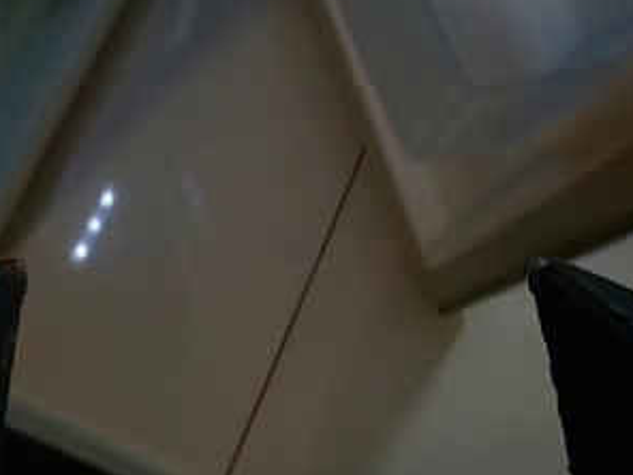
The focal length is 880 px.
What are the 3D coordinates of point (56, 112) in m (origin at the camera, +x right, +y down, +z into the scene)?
(-0.215, -0.104, 0.700)

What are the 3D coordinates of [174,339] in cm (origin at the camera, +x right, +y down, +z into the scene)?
(-11.7, 8.3, 71.2)

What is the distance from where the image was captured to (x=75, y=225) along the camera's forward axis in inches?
27.82

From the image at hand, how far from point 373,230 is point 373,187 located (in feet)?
0.123

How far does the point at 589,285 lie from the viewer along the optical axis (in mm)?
101

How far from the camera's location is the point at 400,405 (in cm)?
73.7

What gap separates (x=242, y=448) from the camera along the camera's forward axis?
70.9cm

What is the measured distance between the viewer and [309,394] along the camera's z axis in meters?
0.726

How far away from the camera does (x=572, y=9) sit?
0.382 meters

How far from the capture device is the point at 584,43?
382 millimetres

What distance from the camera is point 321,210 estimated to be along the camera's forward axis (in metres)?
0.752

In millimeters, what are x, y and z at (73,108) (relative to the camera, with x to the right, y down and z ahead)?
(-207, -111, 723)

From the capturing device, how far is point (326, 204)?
753 millimetres
